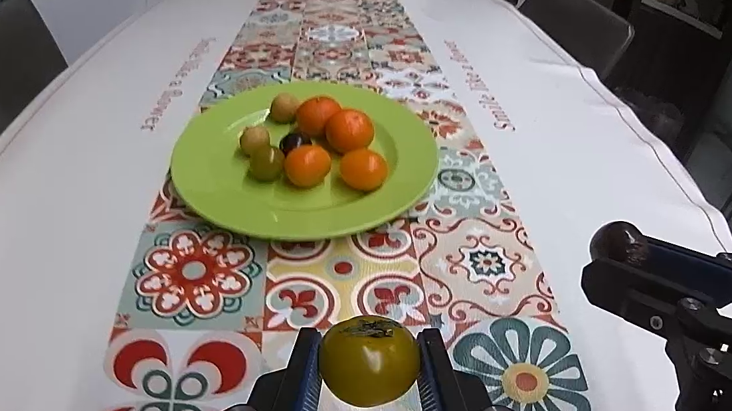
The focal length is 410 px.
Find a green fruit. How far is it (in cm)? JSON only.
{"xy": [370, 368], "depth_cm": 10.6}
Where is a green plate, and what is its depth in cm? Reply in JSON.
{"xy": [221, 197], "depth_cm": 28.6}
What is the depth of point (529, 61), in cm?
58.2
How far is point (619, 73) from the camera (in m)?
1.735
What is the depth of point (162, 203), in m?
0.297
